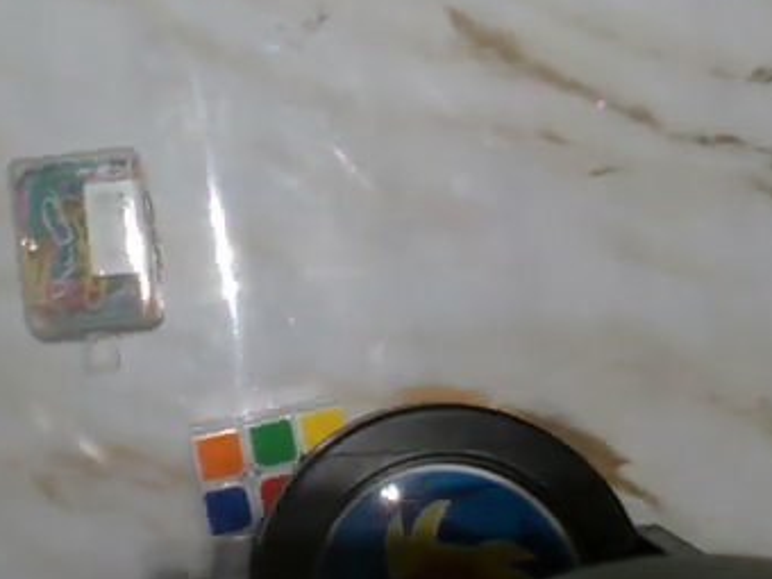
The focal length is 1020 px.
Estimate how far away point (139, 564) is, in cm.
40.1
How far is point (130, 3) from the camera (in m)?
0.41
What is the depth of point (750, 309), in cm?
41.3
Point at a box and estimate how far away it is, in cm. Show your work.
Position in the image: (85, 241)
Opposite edges: (77, 153), (98, 335)
Size in pixels = √((98 - 77)² + (335 - 153)²) = 183 px
Actual size ≈ 7.2 cm
Distance = focal length × actual size / size in pixels = 1020 × 7.2 / 183 = 40.1 cm
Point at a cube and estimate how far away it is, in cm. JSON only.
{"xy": [257, 468], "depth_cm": 35.9}
